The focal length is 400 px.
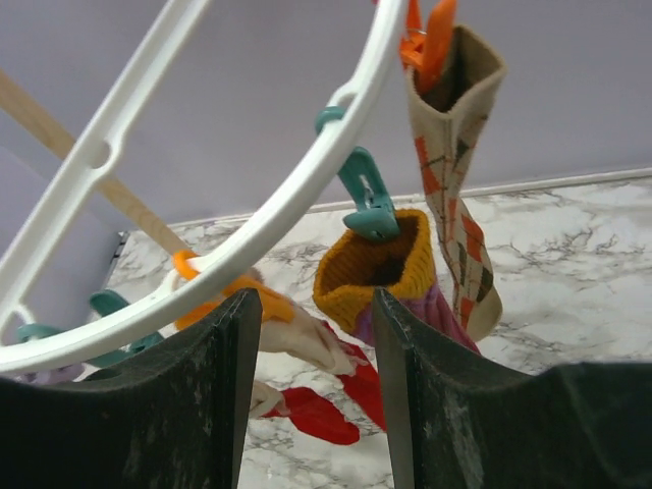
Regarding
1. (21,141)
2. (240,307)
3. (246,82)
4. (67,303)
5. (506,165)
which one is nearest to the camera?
(240,307)

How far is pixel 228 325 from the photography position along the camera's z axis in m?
0.11

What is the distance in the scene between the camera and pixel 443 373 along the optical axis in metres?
0.07

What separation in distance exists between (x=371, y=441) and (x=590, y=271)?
32.8cm

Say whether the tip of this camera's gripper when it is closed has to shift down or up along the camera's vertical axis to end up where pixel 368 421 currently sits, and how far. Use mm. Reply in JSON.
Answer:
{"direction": "down", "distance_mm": 182}

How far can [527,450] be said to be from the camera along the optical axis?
39 mm

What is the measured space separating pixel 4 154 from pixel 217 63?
0.45 m

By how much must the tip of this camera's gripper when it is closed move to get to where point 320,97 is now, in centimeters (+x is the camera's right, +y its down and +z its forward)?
(-0.5, -20.5, 34.3)

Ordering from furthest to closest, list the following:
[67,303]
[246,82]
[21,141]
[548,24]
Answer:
[67,303] → [21,141] → [246,82] → [548,24]

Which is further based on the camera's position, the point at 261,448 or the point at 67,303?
the point at 67,303

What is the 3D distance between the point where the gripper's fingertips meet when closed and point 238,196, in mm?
572

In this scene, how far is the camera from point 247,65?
46.4 centimetres

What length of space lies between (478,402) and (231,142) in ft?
1.92

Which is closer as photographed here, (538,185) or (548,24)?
(548,24)

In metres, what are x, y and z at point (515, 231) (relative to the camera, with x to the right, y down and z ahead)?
(0.252, -0.021, 0.535)

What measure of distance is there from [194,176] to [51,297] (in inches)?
13.41

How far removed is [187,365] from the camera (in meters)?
0.08

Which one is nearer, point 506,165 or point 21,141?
point 506,165

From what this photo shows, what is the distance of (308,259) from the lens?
622mm

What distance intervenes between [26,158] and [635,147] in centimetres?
92.3

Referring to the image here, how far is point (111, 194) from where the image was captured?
43.4 cm

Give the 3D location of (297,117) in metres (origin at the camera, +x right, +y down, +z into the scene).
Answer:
(-0.041, -0.171, 0.524)

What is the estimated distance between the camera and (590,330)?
0.44 meters

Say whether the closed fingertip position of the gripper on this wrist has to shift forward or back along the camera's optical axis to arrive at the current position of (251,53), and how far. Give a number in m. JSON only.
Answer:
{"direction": "forward", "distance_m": 0.299}

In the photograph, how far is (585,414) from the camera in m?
0.03

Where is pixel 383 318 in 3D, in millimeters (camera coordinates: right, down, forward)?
(16, 21, 116)

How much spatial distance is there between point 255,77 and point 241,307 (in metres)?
0.42
